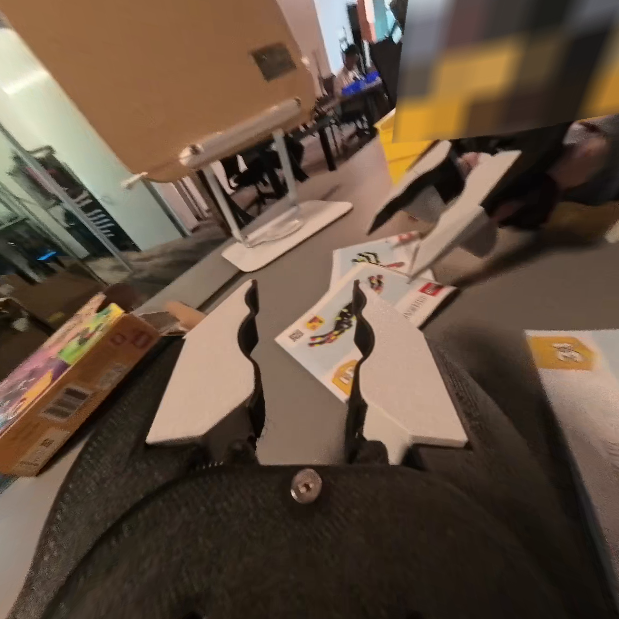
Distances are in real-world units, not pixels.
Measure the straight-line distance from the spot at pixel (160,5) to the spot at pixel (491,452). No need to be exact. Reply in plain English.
The straight-line distance between the spot at pixel (160,5) and the spot at pixel (491,452) is 0.53 metres.
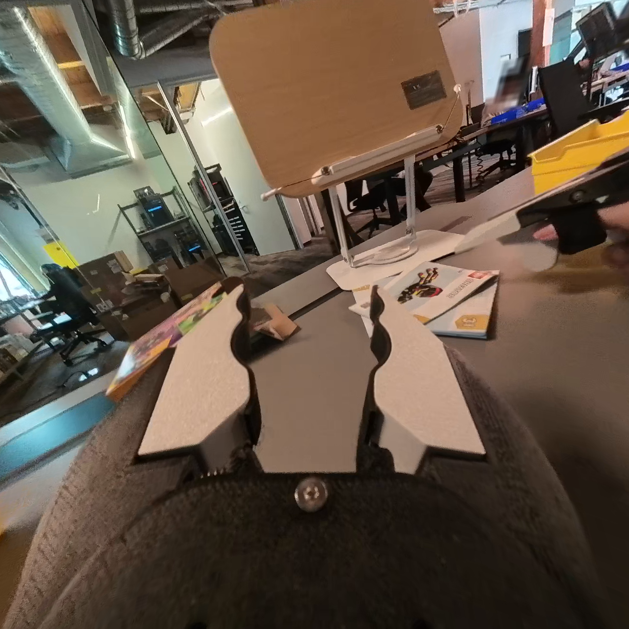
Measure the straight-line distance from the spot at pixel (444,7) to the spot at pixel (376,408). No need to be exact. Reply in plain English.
The straight-line distance between the spot at pixel (444,7) and the spot at pixel (376,408) is 7.81 metres.
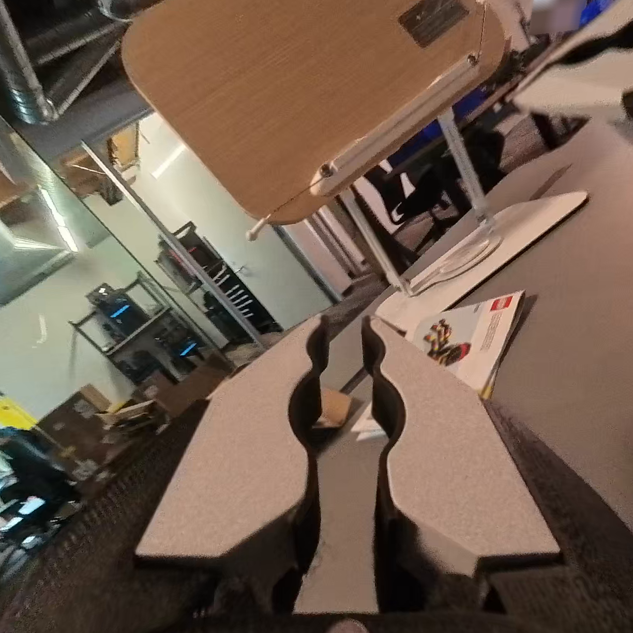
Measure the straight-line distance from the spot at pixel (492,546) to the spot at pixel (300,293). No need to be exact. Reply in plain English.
The straight-line distance between the spot at pixel (492,546) and the spot at pixel (300,293) is 4.67 metres.
